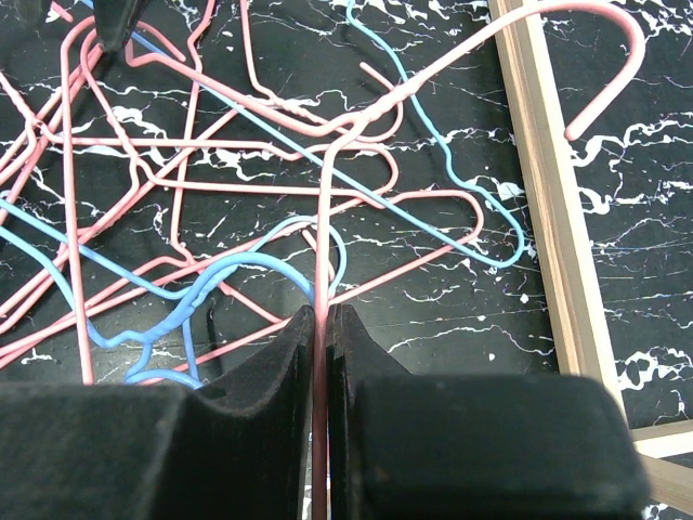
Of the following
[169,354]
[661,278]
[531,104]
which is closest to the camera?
[169,354]

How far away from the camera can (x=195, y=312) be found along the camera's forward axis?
264 mm

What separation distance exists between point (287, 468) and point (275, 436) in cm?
2.0

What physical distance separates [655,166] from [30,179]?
45.5cm

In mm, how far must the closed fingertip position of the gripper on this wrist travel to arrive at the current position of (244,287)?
135

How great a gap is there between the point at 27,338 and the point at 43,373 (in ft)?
0.07

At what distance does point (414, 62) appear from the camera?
321mm

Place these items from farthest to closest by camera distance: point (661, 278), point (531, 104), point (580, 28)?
point (580, 28)
point (661, 278)
point (531, 104)

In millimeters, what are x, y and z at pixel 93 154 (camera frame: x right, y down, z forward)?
(-163, -71, 272)

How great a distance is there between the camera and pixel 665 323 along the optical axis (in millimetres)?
316

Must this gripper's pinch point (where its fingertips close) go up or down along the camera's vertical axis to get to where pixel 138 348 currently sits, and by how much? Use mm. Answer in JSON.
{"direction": "down", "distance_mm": 34}

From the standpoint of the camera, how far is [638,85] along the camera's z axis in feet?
1.16

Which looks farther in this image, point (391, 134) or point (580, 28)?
point (580, 28)

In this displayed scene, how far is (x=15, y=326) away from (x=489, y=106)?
0.35m

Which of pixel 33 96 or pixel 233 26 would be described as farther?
pixel 233 26

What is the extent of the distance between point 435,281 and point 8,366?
26.5 cm

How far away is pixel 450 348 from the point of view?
28.6 centimetres

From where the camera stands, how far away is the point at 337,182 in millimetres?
294

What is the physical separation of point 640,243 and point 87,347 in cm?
38.9

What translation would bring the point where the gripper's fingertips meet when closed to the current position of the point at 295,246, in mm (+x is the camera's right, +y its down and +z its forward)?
(-26, -28, 132)

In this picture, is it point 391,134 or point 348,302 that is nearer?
point 348,302

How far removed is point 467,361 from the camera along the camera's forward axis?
28.6 centimetres

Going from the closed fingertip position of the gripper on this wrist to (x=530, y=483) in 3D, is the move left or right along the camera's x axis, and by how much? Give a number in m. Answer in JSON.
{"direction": "right", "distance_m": 0.021}

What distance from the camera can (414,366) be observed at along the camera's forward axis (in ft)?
0.92

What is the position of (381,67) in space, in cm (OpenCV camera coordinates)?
(2.6, -14.6, 31.7)

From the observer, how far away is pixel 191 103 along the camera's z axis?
0.28m

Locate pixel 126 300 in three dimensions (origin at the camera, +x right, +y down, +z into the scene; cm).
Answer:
(-13.5, 2.2, 25.9)
